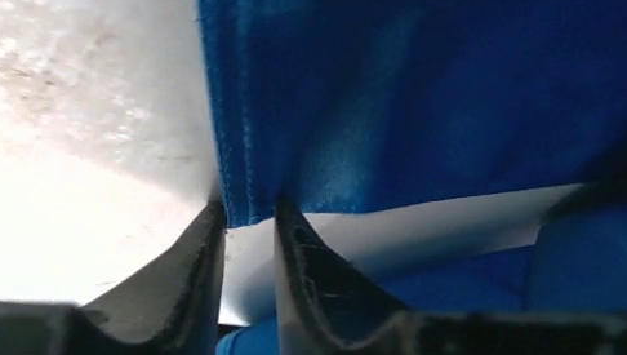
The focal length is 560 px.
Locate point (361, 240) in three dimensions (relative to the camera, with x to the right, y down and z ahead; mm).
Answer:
(15, 20, 180)

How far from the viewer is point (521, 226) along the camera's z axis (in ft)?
0.637

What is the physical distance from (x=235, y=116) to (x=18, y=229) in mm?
69

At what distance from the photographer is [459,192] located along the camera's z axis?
0.160 m

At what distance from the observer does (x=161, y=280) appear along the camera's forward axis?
0.087m

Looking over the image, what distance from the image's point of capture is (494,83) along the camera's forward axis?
11.8cm

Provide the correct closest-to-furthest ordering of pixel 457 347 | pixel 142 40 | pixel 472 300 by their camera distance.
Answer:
1. pixel 457 347
2. pixel 142 40
3. pixel 472 300

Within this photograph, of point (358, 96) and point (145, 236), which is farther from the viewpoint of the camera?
point (145, 236)

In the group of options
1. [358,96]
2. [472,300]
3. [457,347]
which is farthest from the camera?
[472,300]

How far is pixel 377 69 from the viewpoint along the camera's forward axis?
0.106m

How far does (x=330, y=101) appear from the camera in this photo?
0.111 meters

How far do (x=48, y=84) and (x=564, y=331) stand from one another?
0.290ft

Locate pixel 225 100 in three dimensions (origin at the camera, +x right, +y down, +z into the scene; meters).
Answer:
(-0.017, -0.015, 0.104)

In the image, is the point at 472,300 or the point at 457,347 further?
the point at 472,300

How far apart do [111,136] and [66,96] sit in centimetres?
1.5

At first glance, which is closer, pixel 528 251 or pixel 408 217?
pixel 408 217

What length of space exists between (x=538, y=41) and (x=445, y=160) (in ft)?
0.132

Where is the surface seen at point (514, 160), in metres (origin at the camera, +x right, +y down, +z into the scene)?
(0.051, -0.005, 0.149)

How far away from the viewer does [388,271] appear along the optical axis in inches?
8.13

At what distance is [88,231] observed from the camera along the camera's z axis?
142 millimetres

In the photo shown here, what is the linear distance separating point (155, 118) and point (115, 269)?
77 mm

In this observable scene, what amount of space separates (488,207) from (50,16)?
0.451 feet

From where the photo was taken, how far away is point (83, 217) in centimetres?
13.5
